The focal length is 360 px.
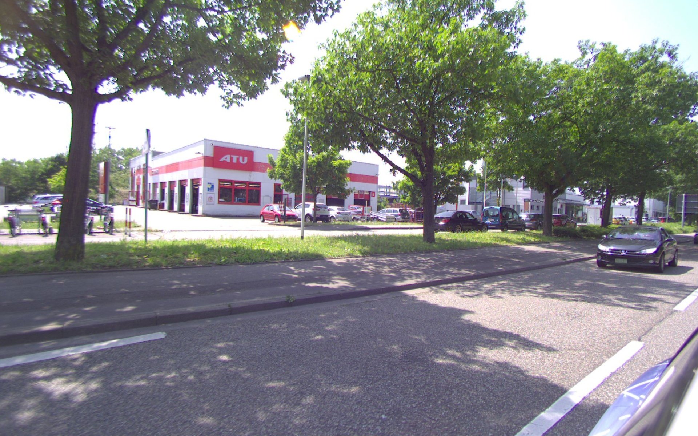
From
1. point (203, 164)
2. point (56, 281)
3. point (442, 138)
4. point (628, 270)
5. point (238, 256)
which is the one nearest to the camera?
point (56, 281)

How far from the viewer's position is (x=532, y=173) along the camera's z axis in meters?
23.1

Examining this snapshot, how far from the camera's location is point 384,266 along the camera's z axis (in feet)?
30.0

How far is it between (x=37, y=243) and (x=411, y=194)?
2907 cm

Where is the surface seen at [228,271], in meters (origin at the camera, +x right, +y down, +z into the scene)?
(-2.47, 1.18, 7.69)

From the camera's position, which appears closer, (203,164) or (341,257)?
(341,257)

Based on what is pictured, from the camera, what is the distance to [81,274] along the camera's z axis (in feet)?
22.0

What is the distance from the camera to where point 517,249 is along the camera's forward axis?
1414 cm

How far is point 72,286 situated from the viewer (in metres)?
5.93

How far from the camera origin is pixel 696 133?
69.2 feet

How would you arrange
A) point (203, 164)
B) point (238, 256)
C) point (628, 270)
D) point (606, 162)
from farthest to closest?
point (203, 164), point (606, 162), point (628, 270), point (238, 256)

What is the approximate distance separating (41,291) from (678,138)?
3298 cm

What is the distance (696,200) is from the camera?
47.6m

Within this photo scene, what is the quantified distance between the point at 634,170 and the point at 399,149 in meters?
23.2

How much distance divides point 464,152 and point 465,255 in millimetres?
5456

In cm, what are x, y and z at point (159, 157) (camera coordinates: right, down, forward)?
(-2423, -707, 4731)

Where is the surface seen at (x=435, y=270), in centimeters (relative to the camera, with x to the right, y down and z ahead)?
(227, 135, 896)

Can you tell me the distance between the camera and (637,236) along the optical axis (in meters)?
11.4

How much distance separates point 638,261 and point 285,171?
1947 cm

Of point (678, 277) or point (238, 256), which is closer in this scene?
point (238, 256)

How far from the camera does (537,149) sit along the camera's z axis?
20881 mm

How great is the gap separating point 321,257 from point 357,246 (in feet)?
7.86
